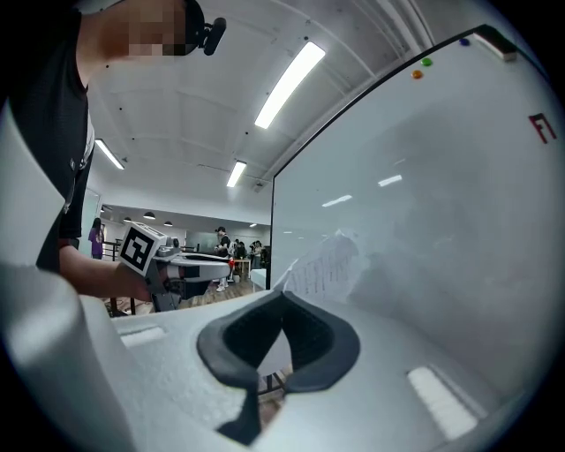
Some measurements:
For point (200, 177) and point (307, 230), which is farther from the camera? Point (200, 177), by depth.
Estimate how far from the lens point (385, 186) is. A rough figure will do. It's 26 cm away.
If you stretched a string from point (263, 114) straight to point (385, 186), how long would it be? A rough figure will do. ~180 cm
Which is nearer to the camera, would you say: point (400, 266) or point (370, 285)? Point (400, 266), I think.
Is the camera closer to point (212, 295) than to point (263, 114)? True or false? false
